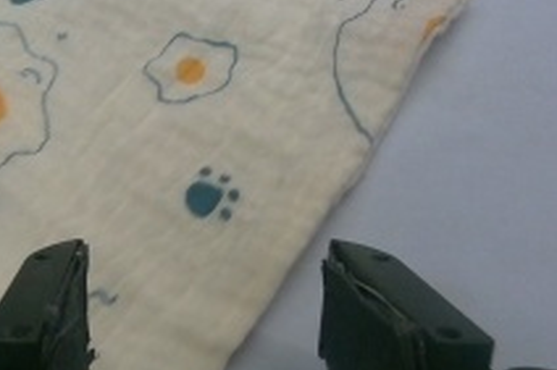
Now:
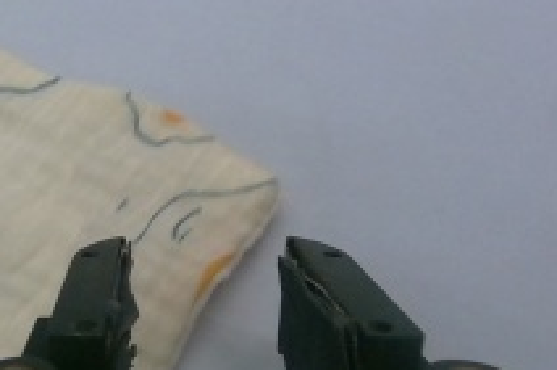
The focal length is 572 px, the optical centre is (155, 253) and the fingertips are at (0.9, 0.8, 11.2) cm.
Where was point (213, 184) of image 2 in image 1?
out of view
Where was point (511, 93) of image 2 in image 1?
out of view
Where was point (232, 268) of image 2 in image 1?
[444, 29]
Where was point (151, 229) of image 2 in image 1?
[373, 5]
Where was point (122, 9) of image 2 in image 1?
out of view
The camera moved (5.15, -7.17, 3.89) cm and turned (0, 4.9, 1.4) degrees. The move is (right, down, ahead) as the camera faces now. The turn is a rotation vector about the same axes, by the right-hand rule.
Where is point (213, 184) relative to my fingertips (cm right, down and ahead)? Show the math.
Match in image 1: out of view, so can't triangulate
Depth by eye: about 15.2 cm
Right of the camera = (x - centre x) * depth / focal length = (213 - 155) * 15.2 / 572 = 1.5 cm
Down from the camera = (y - centre y) * depth / focal length = (184 - 253) * 15.2 / 572 = -1.8 cm
From the fingertips = (right, down, depth) - fingertips = (1.5, -1.8, 15.2) - (0.9, 0.8, 11.2) = (0.6, -2.6, 4.0) cm
Would closing now pinch that exact spot? no
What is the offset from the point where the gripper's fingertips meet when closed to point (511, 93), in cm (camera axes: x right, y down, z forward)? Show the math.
Match in image 1: out of view, so can't triangulate
Depth by eye: about 15.9 cm
Right of the camera = (x - centre x) * depth / focal length = (511 - 155) * 15.9 / 572 = 9.9 cm
Down from the camera = (y - centre y) * depth / focal length = (93 - 253) * 15.9 / 572 = -4.4 cm
From the fingertips = (right, down, depth) - fingertips = (9.9, -4.4, 15.9) - (0.9, 0.8, 11.2) = (9.0, -5.2, 4.7) cm
Would closing now pinch that exact spot? no
